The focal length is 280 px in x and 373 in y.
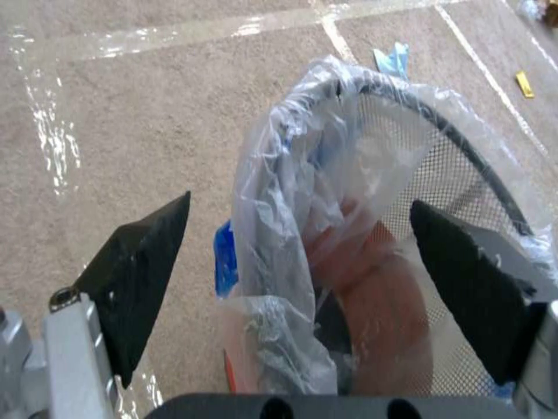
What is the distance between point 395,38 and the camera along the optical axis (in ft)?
2.64

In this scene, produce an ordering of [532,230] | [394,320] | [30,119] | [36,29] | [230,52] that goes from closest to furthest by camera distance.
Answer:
[532,230] < [394,320] < [30,119] < [36,29] < [230,52]

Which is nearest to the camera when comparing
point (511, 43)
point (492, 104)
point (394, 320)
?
point (394, 320)

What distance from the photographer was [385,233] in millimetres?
314

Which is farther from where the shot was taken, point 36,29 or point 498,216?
point 36,29

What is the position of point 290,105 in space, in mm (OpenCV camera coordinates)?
(6, -48, 176)

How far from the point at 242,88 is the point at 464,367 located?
460 millimetres

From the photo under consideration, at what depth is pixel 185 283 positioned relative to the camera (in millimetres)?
380

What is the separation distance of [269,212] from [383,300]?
0.27 m

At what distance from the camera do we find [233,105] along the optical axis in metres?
0.51

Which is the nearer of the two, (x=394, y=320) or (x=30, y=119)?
(x=394, y=320)

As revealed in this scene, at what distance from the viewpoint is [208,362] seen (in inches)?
14.00

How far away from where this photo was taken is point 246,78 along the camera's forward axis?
0.55 meters

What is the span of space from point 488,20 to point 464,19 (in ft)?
0.55

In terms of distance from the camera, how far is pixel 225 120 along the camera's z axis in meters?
0.50

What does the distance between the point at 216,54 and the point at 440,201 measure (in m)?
0.44

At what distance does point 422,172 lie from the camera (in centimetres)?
26.2

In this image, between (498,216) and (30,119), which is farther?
(30,119)

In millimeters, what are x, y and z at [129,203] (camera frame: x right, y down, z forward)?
(-207, -5, 391)

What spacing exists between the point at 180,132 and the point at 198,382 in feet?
0.92

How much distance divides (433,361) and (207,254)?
291 mm

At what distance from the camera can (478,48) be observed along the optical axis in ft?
3.19

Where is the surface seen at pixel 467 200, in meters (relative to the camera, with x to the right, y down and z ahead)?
(0.168, -0.006, 0.256)
